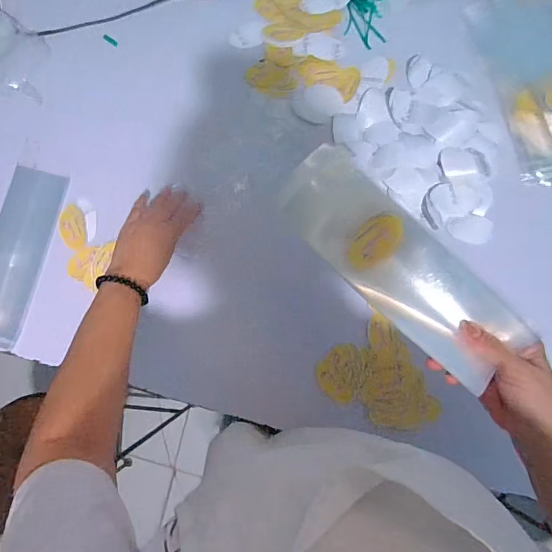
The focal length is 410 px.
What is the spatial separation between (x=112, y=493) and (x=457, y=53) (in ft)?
2.277

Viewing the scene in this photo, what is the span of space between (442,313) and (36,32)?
720mm

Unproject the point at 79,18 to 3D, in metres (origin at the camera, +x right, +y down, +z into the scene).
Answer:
(-0.323, -0.423, 0.612)

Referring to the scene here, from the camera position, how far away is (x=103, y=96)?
0.608 m

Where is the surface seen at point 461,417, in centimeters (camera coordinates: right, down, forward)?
(23.5, 17.9, 56.3)

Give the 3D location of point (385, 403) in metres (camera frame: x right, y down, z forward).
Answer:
(0.142, 0.167, 0.572)

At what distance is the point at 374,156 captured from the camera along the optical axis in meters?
0.596

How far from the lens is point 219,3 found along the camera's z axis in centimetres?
61.3

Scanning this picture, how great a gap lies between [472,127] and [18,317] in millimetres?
722

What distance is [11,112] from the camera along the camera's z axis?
1.951ft

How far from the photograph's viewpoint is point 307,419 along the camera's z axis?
0.568 metres

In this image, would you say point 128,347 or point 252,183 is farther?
point 252,183

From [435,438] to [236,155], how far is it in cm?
46.4

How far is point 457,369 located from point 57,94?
2.185 feet

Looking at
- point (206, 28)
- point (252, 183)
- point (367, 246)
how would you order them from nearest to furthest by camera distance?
point (367, 246), point (252, 183), point (206, 28)

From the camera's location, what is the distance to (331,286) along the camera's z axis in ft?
1.892

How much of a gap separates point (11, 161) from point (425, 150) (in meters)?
0.626

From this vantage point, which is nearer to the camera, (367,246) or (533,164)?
(367,246)

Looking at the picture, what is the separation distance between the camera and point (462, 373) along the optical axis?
1.325 ft

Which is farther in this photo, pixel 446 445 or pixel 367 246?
pixel 446 445

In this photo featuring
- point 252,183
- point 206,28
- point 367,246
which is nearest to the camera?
point 367,246

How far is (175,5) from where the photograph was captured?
62.0 cm

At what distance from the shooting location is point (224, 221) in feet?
1.834
